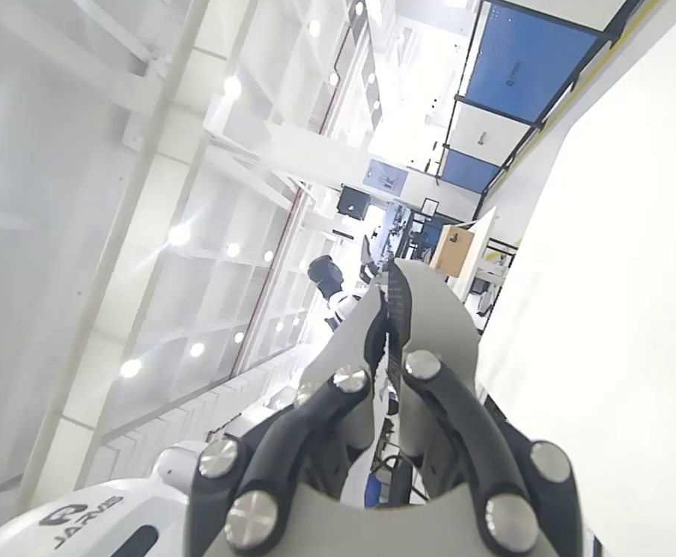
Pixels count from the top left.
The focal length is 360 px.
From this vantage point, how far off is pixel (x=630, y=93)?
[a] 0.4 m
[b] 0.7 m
[a] 0.4 m
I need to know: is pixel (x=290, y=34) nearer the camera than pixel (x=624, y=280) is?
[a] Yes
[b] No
[b] No
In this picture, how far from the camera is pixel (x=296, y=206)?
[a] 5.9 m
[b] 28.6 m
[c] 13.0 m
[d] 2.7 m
[a] 5.9 m
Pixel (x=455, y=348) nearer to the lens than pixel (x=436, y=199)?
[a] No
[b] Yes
[b] Yes
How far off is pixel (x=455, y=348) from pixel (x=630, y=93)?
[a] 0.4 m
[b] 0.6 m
[b] 0.6 m
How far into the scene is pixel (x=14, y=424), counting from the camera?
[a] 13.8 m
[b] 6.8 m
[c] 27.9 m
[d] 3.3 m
[d] 3.3 m
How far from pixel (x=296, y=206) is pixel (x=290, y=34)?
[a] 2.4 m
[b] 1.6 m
[a] 2.4 m
